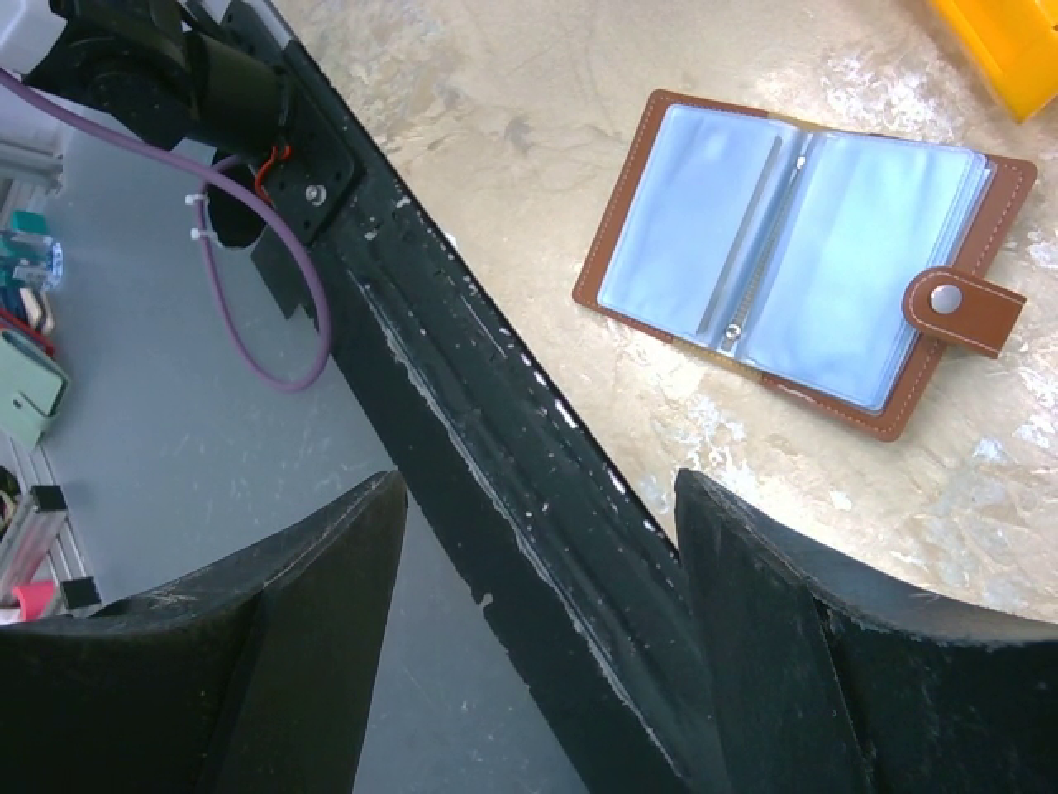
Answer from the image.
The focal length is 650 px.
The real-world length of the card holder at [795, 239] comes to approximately 7 inches.
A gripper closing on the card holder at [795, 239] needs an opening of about 4 inches.
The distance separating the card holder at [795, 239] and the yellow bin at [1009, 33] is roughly 3 inches.
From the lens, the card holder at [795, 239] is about 10 inches away.
